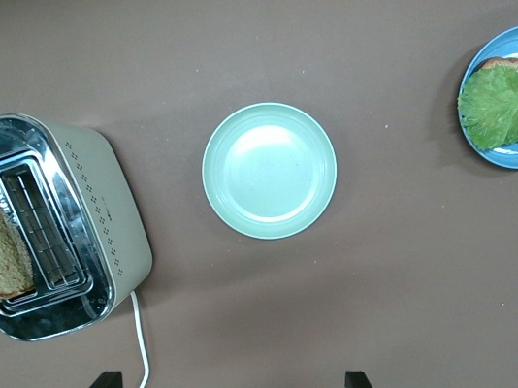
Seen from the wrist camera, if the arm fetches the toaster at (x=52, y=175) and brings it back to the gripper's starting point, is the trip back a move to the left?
no
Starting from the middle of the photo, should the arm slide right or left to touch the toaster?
left
